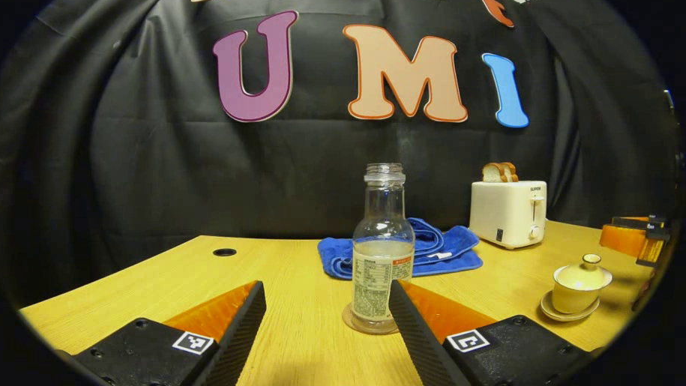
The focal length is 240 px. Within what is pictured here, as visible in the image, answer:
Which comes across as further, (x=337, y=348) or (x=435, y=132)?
(x=435, y=132)

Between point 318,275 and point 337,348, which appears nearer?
point 337,348

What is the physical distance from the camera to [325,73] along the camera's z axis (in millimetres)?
513

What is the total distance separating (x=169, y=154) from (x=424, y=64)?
2.427ft

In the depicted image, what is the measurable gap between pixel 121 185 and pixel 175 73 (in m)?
0.396

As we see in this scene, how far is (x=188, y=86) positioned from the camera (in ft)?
1.612

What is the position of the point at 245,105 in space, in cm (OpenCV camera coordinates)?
(-23.3, -23.8, 50.7)

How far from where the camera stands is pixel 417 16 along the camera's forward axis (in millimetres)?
511

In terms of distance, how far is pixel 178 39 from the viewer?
449 millimetres

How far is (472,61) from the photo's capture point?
54.9 cm

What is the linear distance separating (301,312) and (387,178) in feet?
0.684

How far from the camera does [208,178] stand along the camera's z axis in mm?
542

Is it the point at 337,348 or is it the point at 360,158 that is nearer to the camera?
the point at 337,348

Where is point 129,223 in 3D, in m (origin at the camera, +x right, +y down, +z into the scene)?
(-0.621, 0.116, 0.491)

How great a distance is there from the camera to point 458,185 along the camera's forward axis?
0.589m

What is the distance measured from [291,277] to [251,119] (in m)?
0.408

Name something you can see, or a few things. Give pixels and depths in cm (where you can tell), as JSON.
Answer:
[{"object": "blue towel", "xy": [438, 246], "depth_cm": 43.4}, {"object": "water bottle", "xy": [381, 258]}]

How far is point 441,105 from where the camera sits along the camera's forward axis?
54.7 centimetres
